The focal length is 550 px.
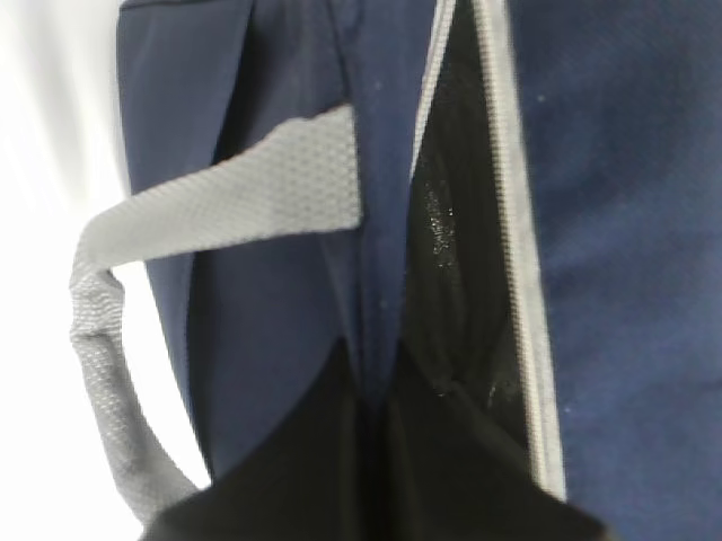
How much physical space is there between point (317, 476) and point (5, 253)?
28.0 centimetres

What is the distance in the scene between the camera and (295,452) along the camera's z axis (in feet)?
0.243

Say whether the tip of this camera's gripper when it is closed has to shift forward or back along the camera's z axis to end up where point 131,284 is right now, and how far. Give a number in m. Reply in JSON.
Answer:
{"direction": "forward", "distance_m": 0.183}

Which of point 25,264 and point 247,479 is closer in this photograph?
point 247,479

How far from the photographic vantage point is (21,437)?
300 millimetres

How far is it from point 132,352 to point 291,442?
0.265 metres

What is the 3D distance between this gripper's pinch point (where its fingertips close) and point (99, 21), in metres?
0.255

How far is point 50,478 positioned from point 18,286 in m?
0.108

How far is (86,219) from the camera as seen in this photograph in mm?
292

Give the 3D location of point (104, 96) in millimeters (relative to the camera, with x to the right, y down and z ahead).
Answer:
(-131, -80, 286)

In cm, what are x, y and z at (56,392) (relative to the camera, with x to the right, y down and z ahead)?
(-16.4, 7.6, 30.2)

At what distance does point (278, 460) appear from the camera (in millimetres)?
72

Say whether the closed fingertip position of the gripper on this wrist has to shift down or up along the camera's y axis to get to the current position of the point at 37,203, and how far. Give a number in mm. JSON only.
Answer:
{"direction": "up", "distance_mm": 57}

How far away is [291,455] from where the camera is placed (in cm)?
7.3

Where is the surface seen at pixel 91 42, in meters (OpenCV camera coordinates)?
(-0.135, -0.105, 0.281)

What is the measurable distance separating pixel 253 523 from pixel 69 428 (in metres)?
0.301

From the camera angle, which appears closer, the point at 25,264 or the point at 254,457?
the point at 254,457

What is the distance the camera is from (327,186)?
10.2 cm

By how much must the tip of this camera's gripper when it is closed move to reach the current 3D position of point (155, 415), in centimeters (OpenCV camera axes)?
(-12.1, 6.2, 20.1)

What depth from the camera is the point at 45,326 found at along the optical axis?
29.5 centimetres

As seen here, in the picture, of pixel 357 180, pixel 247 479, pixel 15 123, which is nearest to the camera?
pixel 247 479

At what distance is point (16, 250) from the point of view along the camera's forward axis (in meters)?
0.286

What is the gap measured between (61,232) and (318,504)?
0.278 meters

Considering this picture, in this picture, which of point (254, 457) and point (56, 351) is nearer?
point (254, 457)

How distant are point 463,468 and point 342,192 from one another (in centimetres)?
5.1

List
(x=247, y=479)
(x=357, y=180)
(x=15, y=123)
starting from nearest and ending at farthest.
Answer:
(x=247, y=479)
(x=357, y=180)
(x=15, y=123)

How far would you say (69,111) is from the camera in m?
0.282
